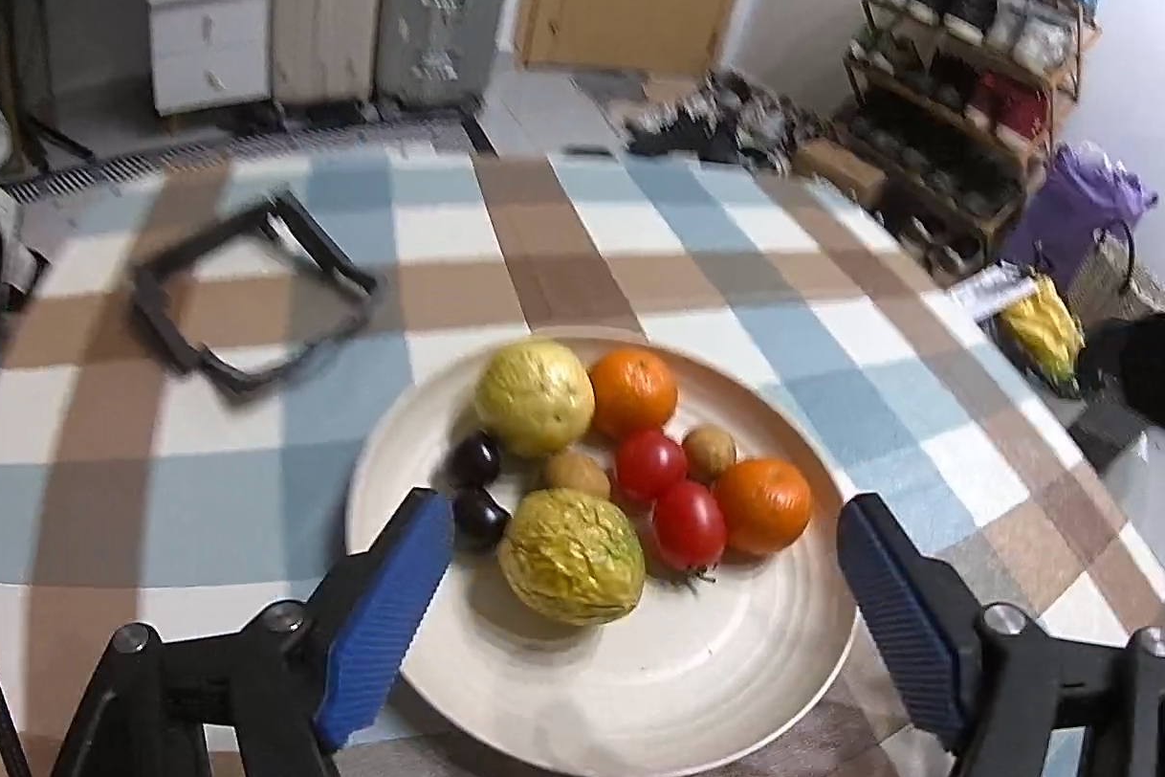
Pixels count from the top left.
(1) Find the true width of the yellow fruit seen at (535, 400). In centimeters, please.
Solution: Around 5.1 centimeters
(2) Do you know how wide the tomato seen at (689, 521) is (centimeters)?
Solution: Around 3.1 centimeters
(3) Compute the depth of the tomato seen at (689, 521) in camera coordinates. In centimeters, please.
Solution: Around 24.1 centimeters
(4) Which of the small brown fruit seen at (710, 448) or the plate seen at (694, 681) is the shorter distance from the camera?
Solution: The plate
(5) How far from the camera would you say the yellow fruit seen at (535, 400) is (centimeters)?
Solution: Around 24.9 centimeters
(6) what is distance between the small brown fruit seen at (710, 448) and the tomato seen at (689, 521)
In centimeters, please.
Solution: Around 5.1 centimeters
